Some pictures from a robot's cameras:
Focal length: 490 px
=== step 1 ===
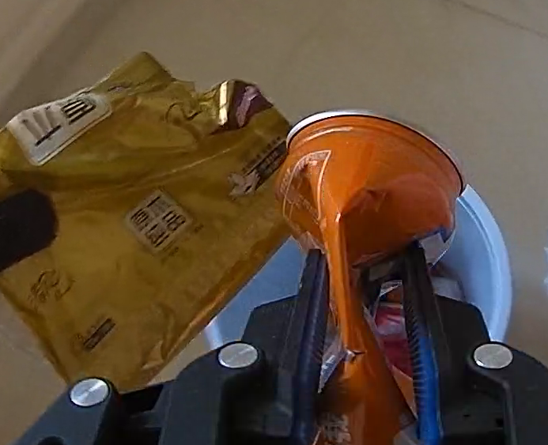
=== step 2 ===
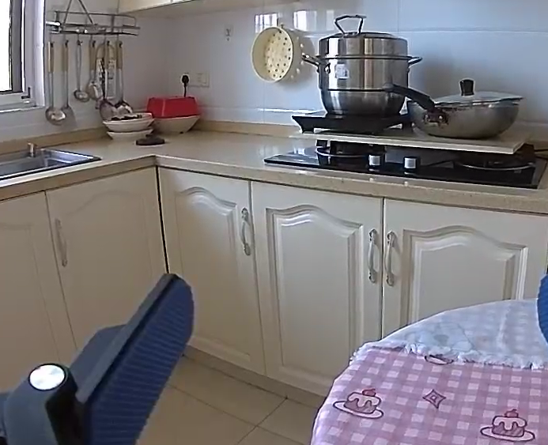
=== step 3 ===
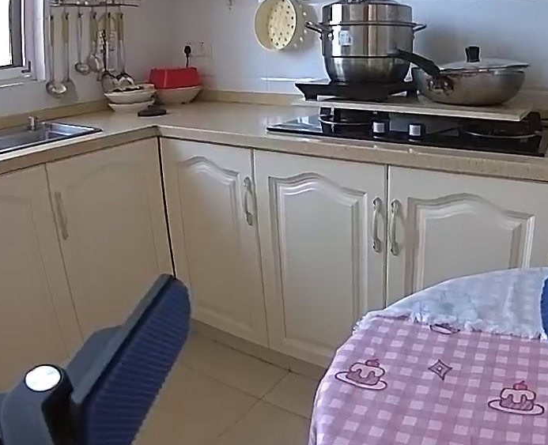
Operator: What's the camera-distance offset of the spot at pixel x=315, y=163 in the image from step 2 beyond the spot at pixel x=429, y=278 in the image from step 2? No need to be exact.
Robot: Compared with the spot at pixel x=429, y=278 in the image from step 2, the spot at pixel x=315, y=163 in the image from step 2 is farther from the lens by 20 centimeters.
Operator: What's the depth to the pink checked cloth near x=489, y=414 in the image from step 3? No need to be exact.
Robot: The photo places the pink checked cloth near x=489, y=414 in the image from step 3 at a depth of 41 centimeters.
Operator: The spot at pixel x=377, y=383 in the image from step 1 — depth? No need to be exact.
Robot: Judging by eye, the spot at pixel x=377, y=383 in the image from step 1 is 9 centimeters from the camera.
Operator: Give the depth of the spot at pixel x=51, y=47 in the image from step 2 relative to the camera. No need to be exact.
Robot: Looking through the camera, the spot at pixel x=51, y=47 in the image from step 2 is about 174 centimeters away.
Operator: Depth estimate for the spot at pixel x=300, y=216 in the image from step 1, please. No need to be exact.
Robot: The z-distance from the camera to the spot at pixel x=300, y=216 in the image from step 1 is 12 centimeters.
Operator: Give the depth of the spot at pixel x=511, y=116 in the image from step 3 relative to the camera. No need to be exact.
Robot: The scene depth at the spot at pixel x=511, y=116 in the image from step 3 is 101 centimeters.
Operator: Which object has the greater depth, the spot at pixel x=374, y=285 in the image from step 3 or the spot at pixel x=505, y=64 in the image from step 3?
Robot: Between the spot at pixel x=374, y=285 in the image from step 3 and the spot at pixel x=505, y=64 in the image from step 3, the object deeper in the scene is the spot at pixel x=374, y=285 in the image from step 3.
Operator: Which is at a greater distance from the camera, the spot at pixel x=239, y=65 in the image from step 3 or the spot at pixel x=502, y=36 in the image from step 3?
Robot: Of the spot at pixel x=239, y=65 in the image from step 3 and the spot at pixel x=502, y=36 in the image from step 3, the camera is farther from the spot at pixel x=239, y=65 in the image from step 3.
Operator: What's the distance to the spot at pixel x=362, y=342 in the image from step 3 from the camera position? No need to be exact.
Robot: Seen from the camera, the spot at pixel x=362, y=342 in the image from step 3 lies at a depth of 55 centimeters.
